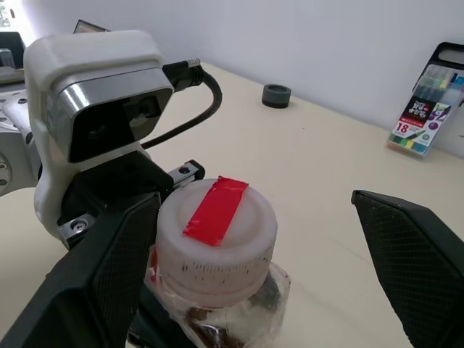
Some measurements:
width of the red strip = 0.012 metres
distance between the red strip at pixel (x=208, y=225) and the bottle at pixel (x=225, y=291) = 0.021 metres
